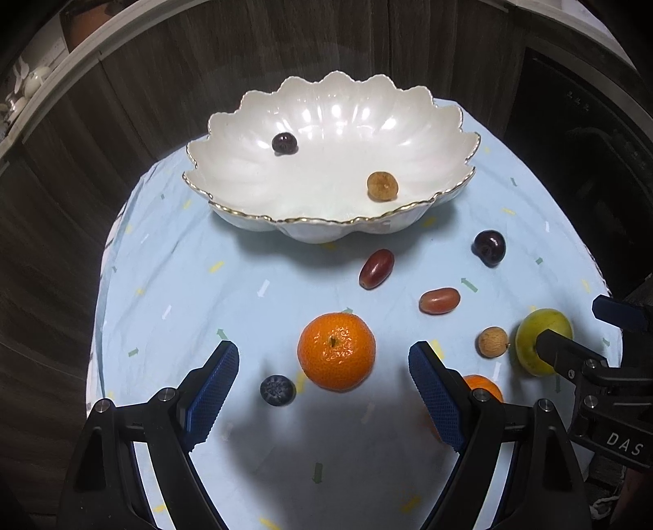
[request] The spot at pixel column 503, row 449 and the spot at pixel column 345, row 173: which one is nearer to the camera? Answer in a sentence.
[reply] Between the spot at pixel column 503, row 449 and the spot at pixel column 345, row 173, the one closer to the camera is the spot at pixel column 503, row 449.
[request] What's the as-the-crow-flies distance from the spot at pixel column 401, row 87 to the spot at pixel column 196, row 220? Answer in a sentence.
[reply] In the real scene, the spot at pixel column 401, row 87 and the spot at pixel column 196, row 220 are separated by 55.4 cm, point to point.
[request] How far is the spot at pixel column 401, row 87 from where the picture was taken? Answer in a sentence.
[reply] As far as I can tell, the spot at pixel column 401, row 87 is 45.4 cm from the camera.
